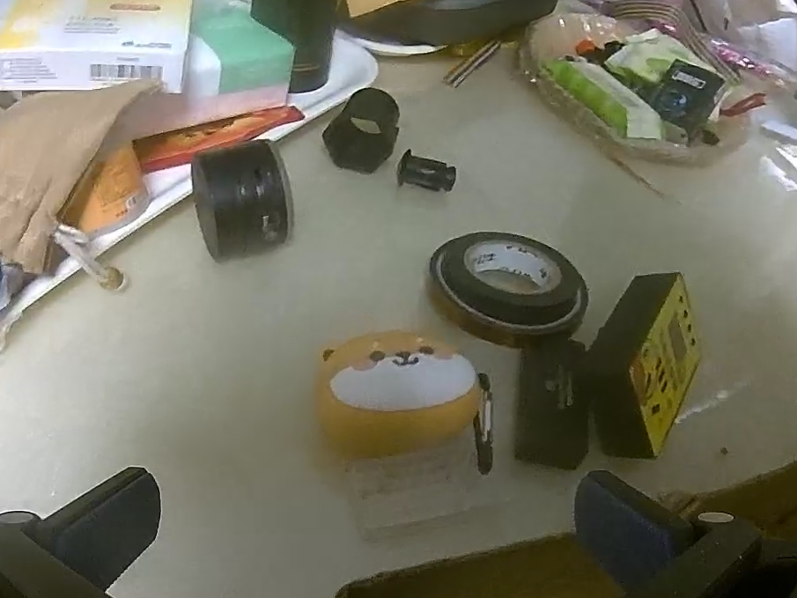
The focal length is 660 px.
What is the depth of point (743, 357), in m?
0.360
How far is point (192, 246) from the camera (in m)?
0.354
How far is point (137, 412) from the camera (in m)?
0.284
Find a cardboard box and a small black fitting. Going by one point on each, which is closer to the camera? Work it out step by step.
Cardboard box: at (88, 26), depth ≈ 31.6 cm
Small black fitting: at (425, 173), depth ≈ 40.3 cm
Comparison: 31.6 < 40.3
Closer to the camera: cardboard box
